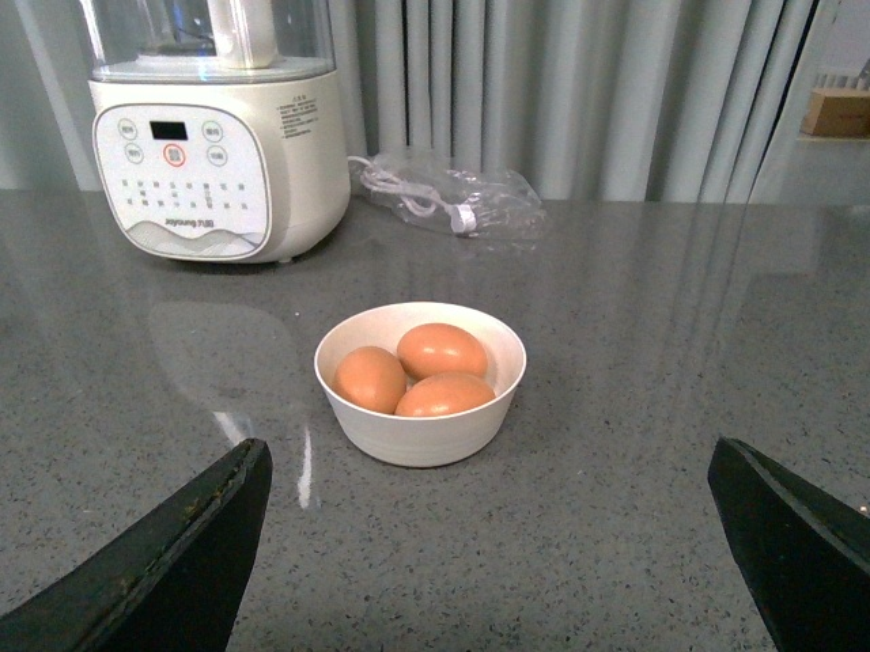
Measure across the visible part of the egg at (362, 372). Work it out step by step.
Physical span ~ 4.3 cm
Edge pixels: (339, 361), (403, 393)
Span in pixels = sqrt((403 - 339)**2 + (393 - 361)**2) = 72 px
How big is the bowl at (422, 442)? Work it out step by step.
Physical span ~ 11.0 cm
Edge pixels: (321, 384), (517, 384)
Span in pixels = 517 - 321 = 196 px
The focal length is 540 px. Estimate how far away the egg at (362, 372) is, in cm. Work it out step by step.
Distance from the camera = focal length * physical span / span in pixels = 540 * 4.3 / 72 = 32.2 cm
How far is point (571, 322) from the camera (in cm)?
43.7
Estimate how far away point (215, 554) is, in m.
0.080
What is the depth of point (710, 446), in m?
0.312
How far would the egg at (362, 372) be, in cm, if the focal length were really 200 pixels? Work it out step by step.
Distance from the camera = focal length * physical span / span in pixels = 200 * 4.3 / 72 = 11.9 cm
